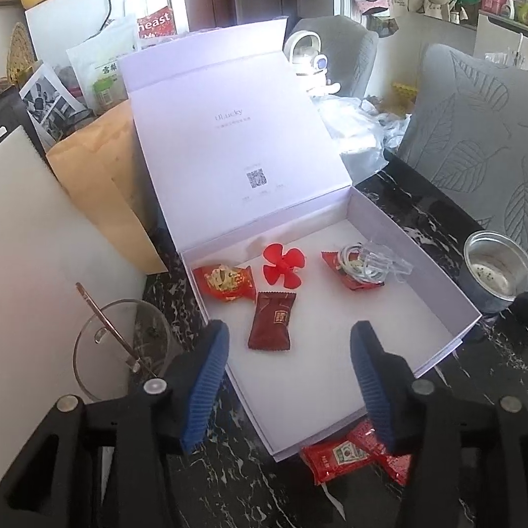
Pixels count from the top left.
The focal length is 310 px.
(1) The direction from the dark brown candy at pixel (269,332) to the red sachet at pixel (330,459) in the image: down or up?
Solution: Down
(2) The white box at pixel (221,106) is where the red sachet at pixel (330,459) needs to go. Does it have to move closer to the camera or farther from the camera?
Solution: Farther
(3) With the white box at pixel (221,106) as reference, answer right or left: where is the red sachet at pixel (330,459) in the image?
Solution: Right
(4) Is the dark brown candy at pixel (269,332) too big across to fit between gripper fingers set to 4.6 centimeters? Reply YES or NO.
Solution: NO
